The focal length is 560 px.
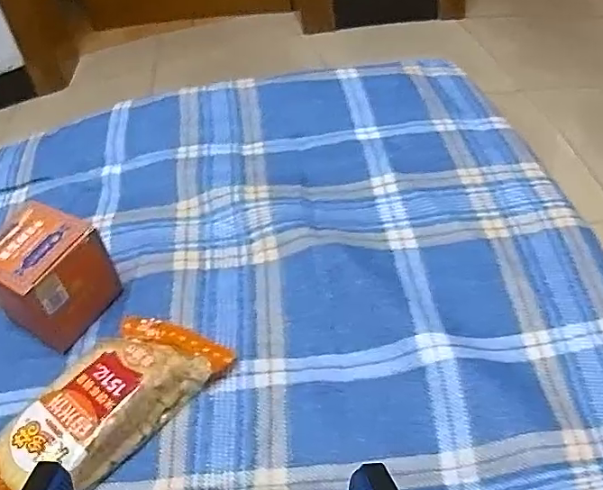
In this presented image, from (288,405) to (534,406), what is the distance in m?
0.094

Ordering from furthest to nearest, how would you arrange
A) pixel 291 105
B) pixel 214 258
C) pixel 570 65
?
pixel 570 65 > pixel 291 105 > pixel 214 258

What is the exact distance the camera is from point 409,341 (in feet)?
0.701

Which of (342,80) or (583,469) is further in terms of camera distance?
(342,80)

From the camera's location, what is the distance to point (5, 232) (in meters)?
0.227

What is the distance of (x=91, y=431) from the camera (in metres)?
0.179

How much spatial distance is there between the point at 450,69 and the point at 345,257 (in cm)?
19.7

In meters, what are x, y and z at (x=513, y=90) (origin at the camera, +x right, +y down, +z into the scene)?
(0.569, -0.421, 1.377)

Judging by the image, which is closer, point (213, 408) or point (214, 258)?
point (213, 408)

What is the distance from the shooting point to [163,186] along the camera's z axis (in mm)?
301

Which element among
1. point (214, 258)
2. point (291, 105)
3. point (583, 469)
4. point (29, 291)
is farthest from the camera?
point (291, 105)

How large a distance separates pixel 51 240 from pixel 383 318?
0.142 meters

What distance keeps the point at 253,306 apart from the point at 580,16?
2.022 m

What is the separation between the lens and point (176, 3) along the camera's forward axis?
6.121 feet

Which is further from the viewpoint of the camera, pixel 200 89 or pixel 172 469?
pixel 200 89

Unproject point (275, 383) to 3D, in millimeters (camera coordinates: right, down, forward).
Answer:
(-10, 53, 210)

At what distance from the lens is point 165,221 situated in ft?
0.922

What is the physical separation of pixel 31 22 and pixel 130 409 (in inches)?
67.96

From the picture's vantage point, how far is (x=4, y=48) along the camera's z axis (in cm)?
153.6

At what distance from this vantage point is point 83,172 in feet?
1.055

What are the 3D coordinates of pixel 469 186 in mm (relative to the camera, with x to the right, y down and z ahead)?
(87, -32, 280)

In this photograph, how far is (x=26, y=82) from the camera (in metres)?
1.632

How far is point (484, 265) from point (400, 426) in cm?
9.0
